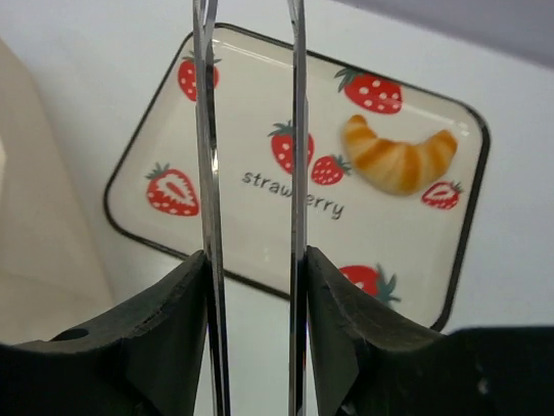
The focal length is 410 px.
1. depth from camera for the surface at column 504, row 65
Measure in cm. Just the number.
47.6
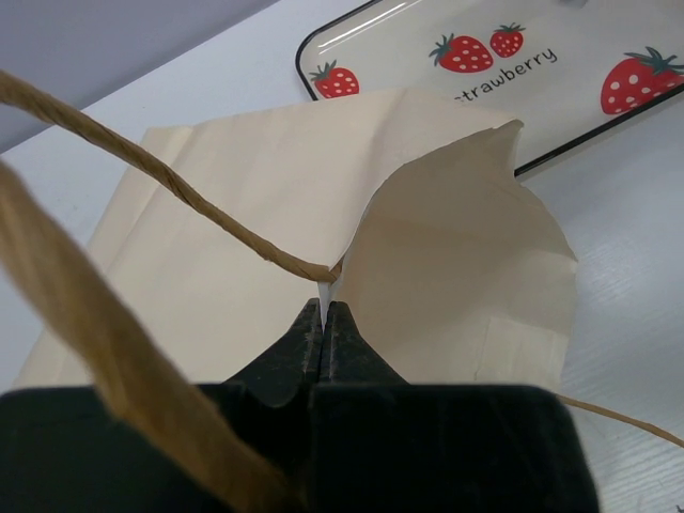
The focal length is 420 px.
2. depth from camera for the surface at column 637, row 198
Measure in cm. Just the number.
34.8
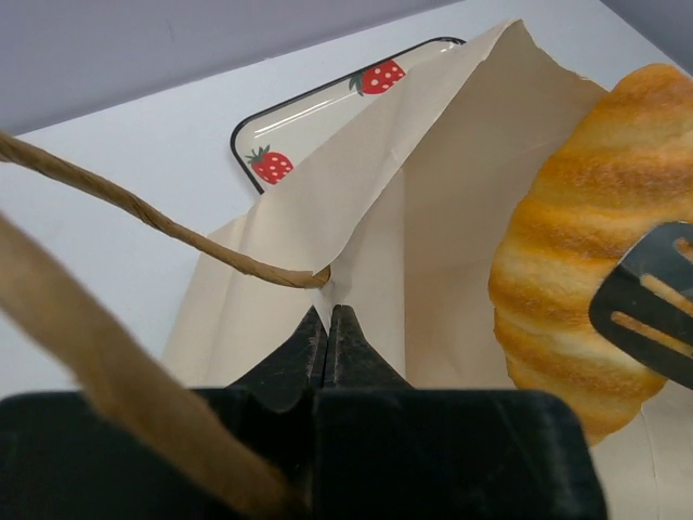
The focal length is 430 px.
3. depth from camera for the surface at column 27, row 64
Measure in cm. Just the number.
43.4
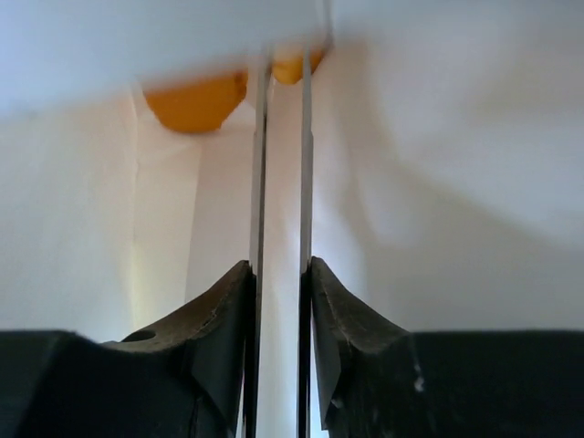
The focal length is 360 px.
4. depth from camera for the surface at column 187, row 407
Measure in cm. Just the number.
6.1
